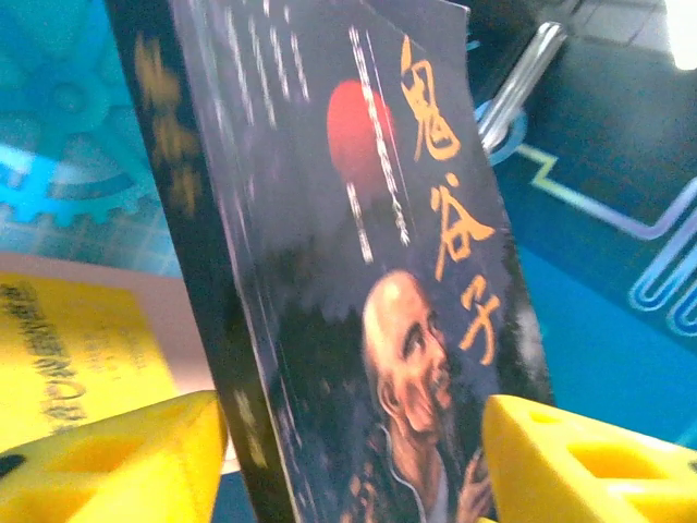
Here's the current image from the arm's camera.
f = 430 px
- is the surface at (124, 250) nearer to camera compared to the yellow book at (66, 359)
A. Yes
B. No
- B
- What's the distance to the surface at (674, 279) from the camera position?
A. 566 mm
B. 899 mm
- A
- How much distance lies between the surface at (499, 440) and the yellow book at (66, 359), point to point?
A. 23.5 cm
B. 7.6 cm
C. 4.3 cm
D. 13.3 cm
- A
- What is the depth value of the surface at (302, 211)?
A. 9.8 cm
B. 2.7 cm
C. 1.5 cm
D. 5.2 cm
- A
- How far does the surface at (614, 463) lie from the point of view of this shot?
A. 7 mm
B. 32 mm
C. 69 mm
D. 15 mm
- C
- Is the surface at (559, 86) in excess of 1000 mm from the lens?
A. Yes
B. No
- B
